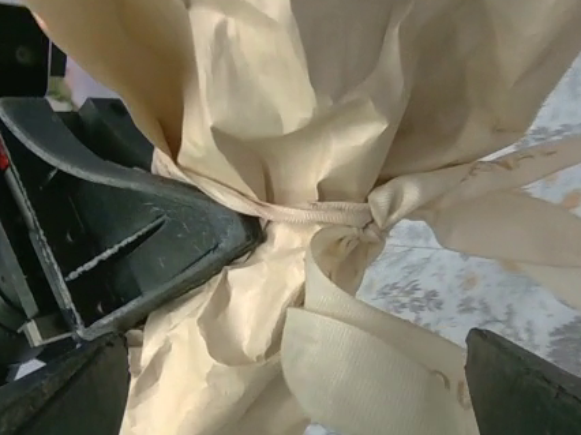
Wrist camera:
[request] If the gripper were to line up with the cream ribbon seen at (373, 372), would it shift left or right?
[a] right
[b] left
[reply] a
